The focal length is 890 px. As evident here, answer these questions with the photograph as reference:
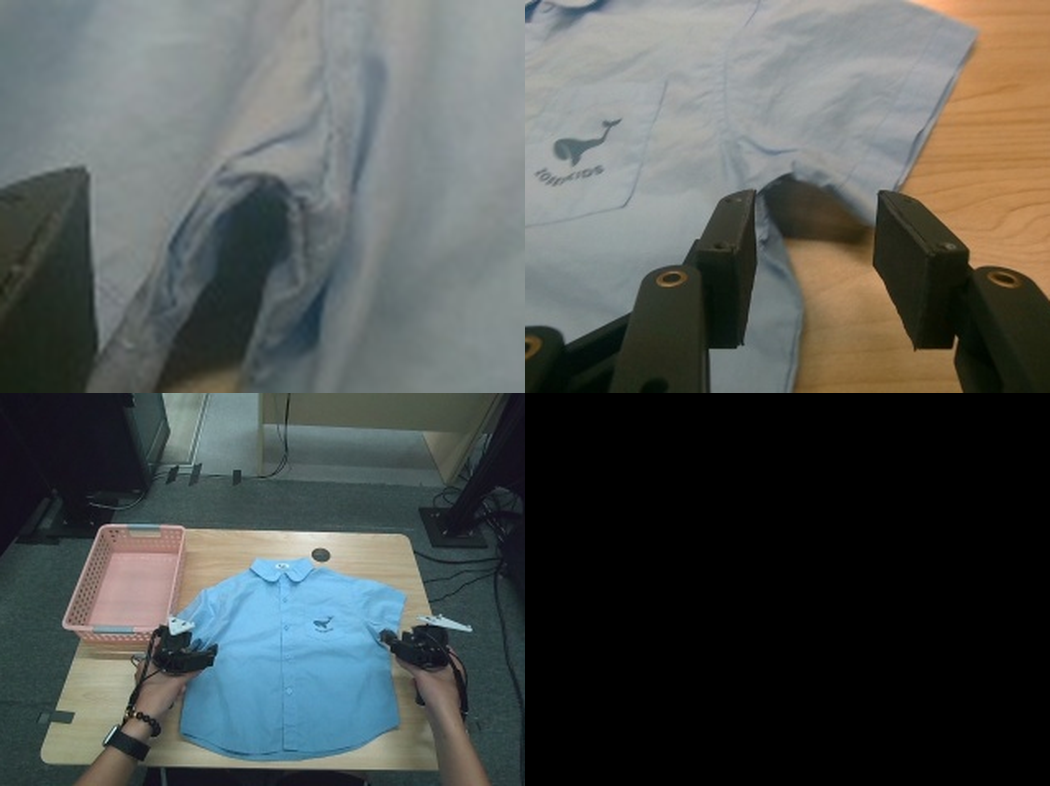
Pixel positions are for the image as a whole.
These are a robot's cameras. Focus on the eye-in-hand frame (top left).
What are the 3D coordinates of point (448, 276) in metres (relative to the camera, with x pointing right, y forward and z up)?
(0.029, 0.140, -0.013)

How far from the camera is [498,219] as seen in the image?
142mm

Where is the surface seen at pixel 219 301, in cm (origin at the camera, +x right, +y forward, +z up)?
(-0.6, 12.0, -1.4)

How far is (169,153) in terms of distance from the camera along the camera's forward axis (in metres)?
0.133

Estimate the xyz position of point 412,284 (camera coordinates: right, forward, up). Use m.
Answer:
(0.023, 0.136, -0.013)

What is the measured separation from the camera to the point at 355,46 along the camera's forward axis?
13.4 cm

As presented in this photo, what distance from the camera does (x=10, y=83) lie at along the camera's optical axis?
128 millimetres

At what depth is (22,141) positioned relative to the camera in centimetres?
12.8

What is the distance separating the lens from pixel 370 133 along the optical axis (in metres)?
0.132

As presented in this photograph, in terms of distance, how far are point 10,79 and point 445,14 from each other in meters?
0.078

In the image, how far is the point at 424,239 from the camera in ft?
0.459

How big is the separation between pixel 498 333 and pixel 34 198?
7.6 centimetres

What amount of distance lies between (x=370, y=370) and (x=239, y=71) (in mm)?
52

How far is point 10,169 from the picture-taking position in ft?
0.411

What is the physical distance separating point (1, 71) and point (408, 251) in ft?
0.217

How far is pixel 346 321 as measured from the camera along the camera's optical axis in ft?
0.381
